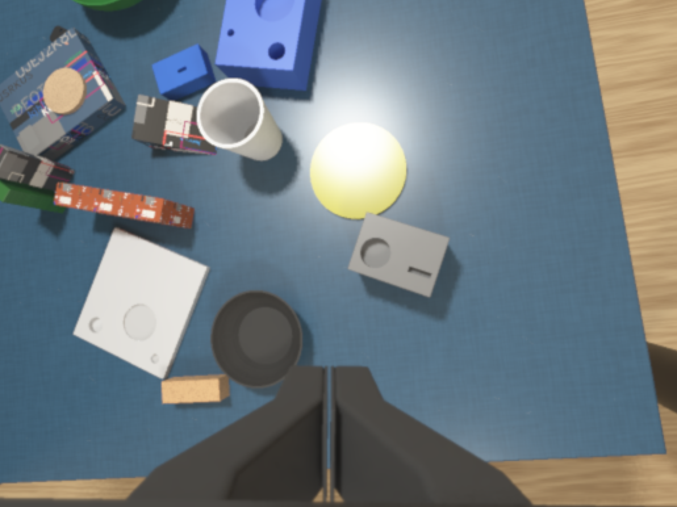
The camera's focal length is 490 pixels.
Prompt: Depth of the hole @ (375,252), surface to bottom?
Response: roughly 1.3 cm

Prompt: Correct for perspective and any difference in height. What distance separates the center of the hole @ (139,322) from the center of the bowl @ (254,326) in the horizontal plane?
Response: roughly 14.9 cm

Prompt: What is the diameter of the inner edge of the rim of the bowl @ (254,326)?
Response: roughly 9.5 cm

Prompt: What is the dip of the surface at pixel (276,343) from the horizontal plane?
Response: roughly 0 degrees

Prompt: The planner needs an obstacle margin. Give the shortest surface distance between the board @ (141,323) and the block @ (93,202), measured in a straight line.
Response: roughly 1.4 cm

